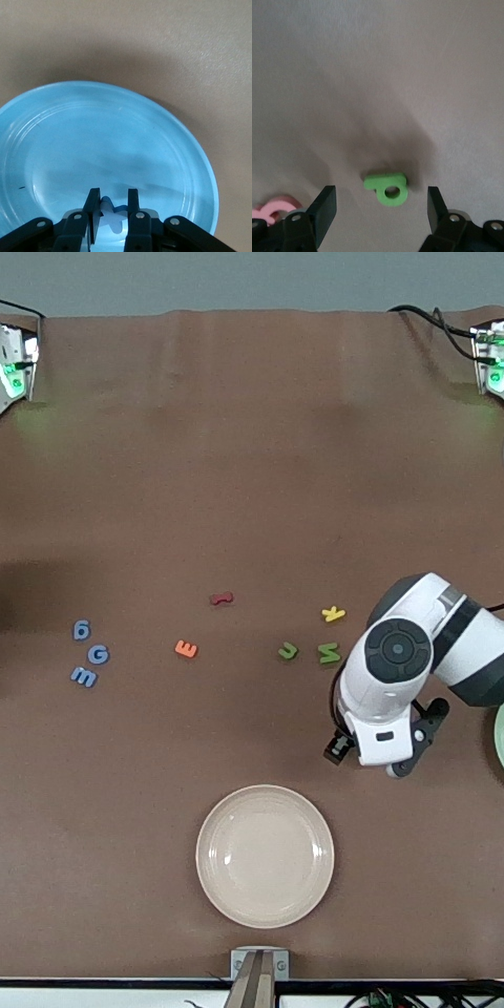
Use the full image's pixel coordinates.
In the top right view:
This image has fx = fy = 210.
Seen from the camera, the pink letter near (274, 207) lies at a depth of 16 cm.
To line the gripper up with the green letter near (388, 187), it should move 1 cm to the right and 1 cm up.
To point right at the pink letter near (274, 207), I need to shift 8 cm to the left and 0 cm down.
